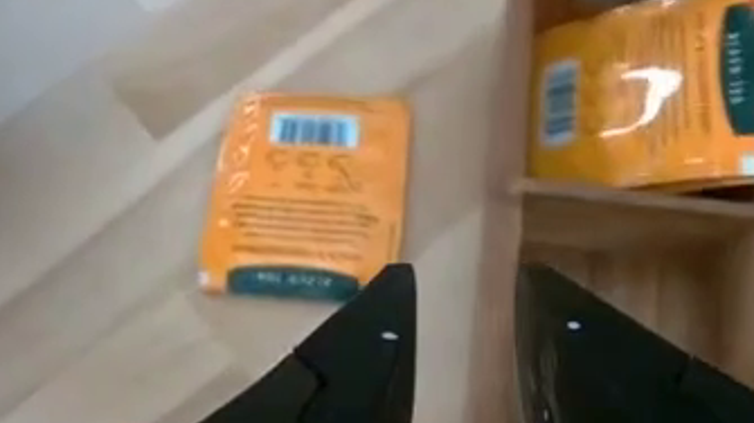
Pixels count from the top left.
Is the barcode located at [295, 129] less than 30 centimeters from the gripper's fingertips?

Yes

